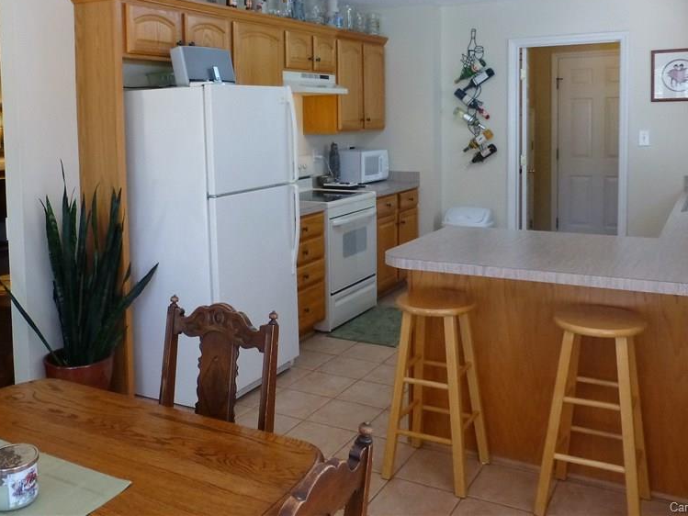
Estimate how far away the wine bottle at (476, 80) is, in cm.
545.7
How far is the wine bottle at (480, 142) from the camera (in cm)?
543.6
